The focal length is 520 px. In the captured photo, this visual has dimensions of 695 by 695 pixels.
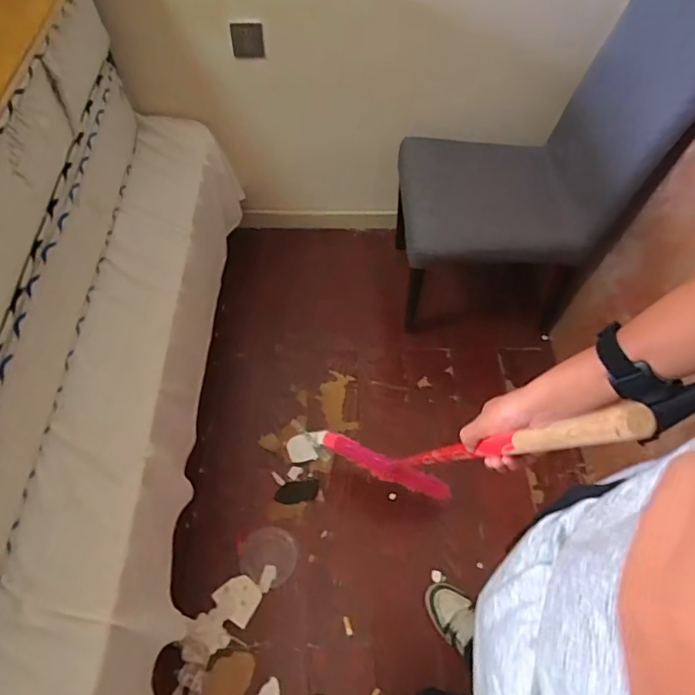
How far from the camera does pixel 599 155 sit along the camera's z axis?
1329 mm

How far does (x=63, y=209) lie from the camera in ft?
3.502

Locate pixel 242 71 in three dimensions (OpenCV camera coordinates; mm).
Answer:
(-314, -823, 1528)

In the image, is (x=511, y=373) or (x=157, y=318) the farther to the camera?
(x=511, y=373)

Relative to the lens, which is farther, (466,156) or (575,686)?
(466,156)

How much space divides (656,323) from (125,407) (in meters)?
0.951

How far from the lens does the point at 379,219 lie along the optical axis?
1.973 meters

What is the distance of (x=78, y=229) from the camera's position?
1.149 m

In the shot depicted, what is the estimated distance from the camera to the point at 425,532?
1.313m

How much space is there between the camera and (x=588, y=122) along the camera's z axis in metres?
1.312

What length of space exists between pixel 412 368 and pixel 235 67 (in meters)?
1.042

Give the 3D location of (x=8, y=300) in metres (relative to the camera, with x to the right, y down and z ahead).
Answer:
(-0.548, -0.077, 0.830)

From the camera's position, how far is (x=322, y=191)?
191.0 cm

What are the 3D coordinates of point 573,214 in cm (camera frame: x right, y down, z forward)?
(60.2, -35.4, 137.8)

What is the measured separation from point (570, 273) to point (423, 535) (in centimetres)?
110.2

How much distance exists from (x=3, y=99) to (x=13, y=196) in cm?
15.6

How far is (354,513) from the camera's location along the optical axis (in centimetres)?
134.0

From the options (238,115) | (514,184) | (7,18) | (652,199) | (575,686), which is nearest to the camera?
(575,686)

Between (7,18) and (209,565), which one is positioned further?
(209,565)

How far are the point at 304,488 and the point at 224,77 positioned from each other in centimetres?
122.4

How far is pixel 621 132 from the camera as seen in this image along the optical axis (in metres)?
1.283

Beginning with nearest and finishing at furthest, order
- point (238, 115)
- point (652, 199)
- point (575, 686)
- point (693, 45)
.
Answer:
point (575, 686) → point (693, 45) → point (652, 199) → point (238, 115)

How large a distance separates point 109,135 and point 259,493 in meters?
1.007
